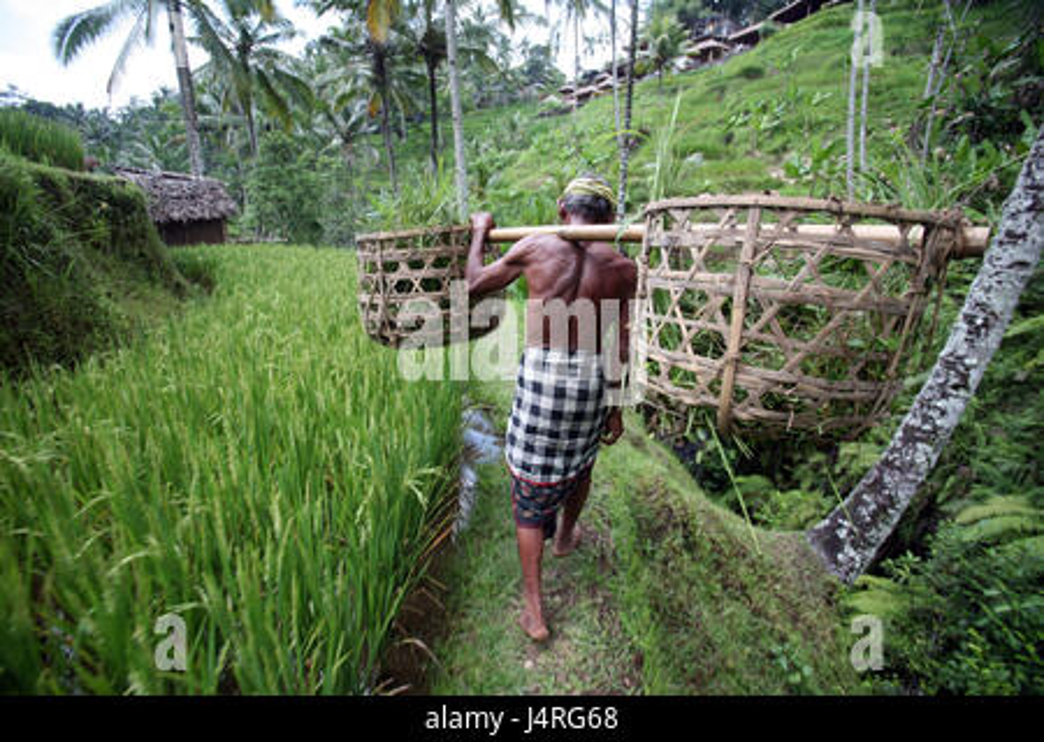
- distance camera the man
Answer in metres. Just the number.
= 1.71
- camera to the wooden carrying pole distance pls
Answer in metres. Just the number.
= 1.13
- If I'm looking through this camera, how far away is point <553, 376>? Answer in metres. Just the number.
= 1.71
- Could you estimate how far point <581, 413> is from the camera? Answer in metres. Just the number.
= 1.74
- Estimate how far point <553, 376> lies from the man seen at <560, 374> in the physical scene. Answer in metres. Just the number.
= 0.02
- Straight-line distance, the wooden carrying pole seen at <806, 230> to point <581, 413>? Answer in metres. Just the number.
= 0.85
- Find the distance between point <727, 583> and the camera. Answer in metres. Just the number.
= 2.12
